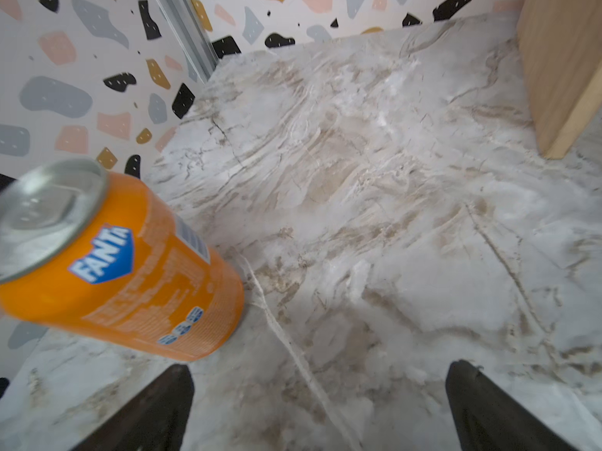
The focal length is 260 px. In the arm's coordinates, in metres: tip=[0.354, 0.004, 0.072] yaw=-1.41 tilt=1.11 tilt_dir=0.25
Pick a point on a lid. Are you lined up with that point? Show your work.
Lid: pixel (41, 212)
Spot straight below the gripper: (342, 397)
Offset right in the image ≈ -0.097 m
Offset up in the image ≈ 0.046 m
Image right, in the arm's axes = (cos(yaw), sin(yaw)) = (cos(-1.41), sin(-1.41)) = (0.160, -0.987)
Image up, in the arm's axes = (-sin(yaw), cos(yaw)) = (0.987, 0.160)
Move = offset right * image right + offset up * image up = -0.097 * (0.160, -0.987) + 0.046 * (0.987, 0.160) = (0.030, 0.103) m
New position = tip + move = (0.354, 0.004) + (0.030, 0.103) = (0.384, 0.107) m
Length of the move = sqrt(0.030^2 + 0.103^2) = 0.107 m
Lined up (within 0.02 m)? 0.107 >= 0.02, so no
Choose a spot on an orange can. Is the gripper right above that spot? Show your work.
Orange can: pixel (85, 256)
Spot straight below the gripper: (342, 397)
Offset right in the image ≈ -0.077 m
Offset up in the image ≈ 0.031 m
Image right, in the arm's axes = (cos(yaw), sin(yaw)) = (cos(-1.41), sin(-1.41)) = (0.160, -0.987)
Image up, in the arm's axes = (-sin(yaw), cos(yaw)) = (0.987, 0.160)
Move = offset right * image right + offset up * image up = -0.077 * (0.160, -0.987) + 0.031 * (0.987, 0.160) = (0.018, 0.081) m
New position = tip + move = (0.354, 0.004) + (0.018, 0.081) = (0.372, 0.085) m
Length of the move = sqrt(0.018^2 + 0.081^2) = 0.083 m
Lined up (within 0.02 m)? 0.083 >= 0.02, so no
